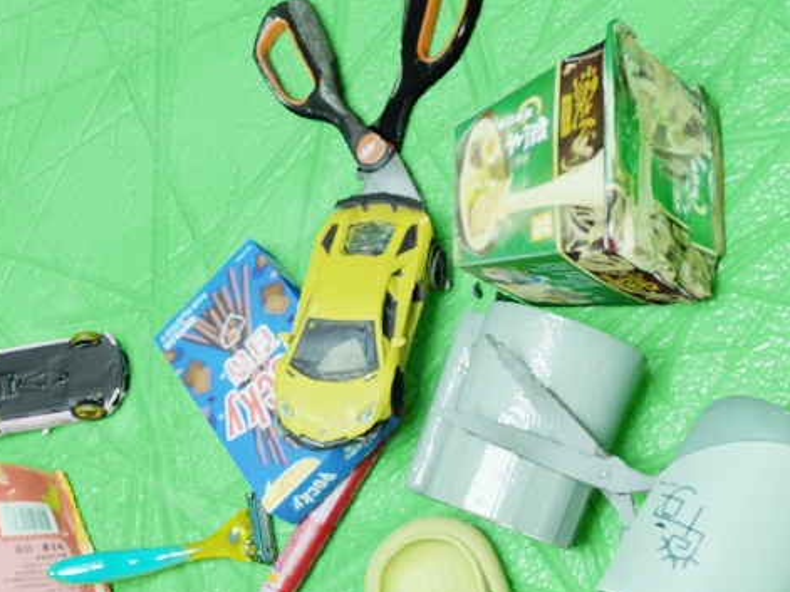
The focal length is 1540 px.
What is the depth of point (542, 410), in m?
0.74
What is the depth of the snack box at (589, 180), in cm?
76.9
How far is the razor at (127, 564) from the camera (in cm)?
87.3
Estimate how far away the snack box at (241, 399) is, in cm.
86.5
